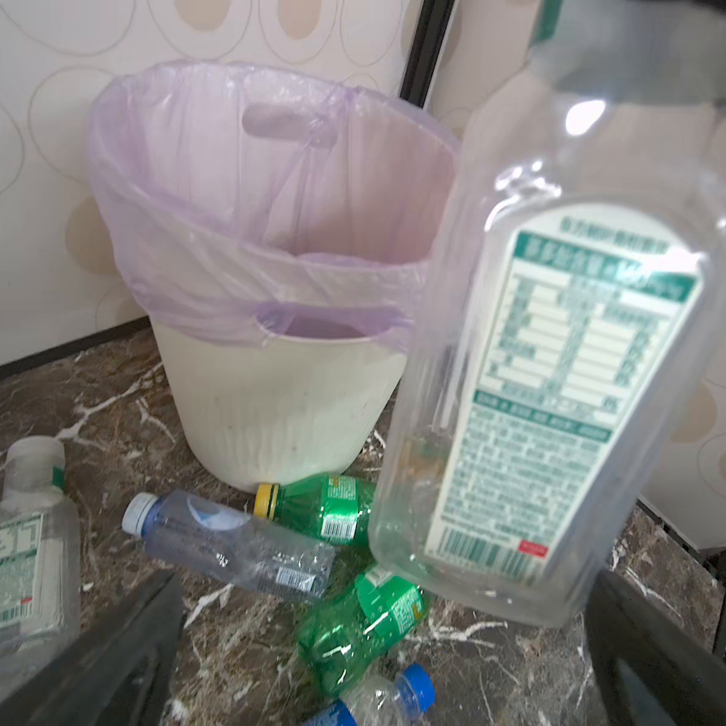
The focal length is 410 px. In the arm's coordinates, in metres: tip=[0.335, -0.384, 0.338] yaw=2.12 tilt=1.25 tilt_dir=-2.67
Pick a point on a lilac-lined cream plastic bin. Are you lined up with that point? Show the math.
Lilac-lined cream plastic bin: at (273, 409)
Spot straight below the gripper: below the image
Gap right in the image: about -0.043 m
Gap up in the image: about 0.159 m
Image right, in the arm's axes = (cos(yaw), sin(yaw)) = (cos(2.12), sin(2.12)) = (-0.522, 0.853)
Image up, in the arm's axes = (-sin(yaw), cos(yaw)) = (-0.853, -0.522)
Move = gap right * image right + gap up * image up = -0.043 * (-0.522, 0.853) + 0.159 * (-0.853, -0.522) = (-0.113, -0.120) m
Goal = tip + move = (0.335, -0.384) + (-0.113, -0.120) = (0.222, -0.504) m
Distance to move = sqrt((-0.113)^2 + (-0.120)^2) = 0.165 m
Lined up (within 0.02 m)? 0.165 >= 0.02, so no
